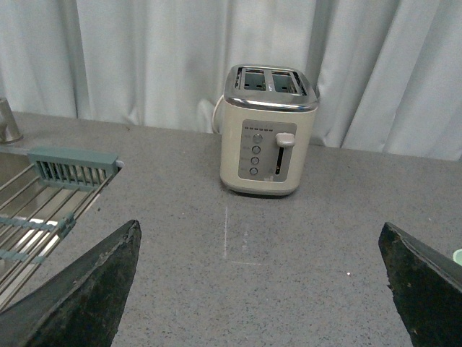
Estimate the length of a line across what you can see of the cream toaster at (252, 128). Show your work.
Physical span: about 14.3 cm
Endpoints: (222, 126), (310, 133)
Apparent span = sqrt((310 - 222)^2 + (133 - 126)^2) = 88 px
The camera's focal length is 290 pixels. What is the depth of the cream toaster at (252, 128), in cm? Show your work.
Depth = focal length * physical span / apparent span = 290 * 14.3 / 88 = 47.1 cm
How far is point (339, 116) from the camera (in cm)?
67.9
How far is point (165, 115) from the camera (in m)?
0.750
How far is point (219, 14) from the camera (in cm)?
61.9
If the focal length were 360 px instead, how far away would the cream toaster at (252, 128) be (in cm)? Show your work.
Depth = focal length * physical span / apparent span = 360 * 14.3 / 88 = 58.5 cm
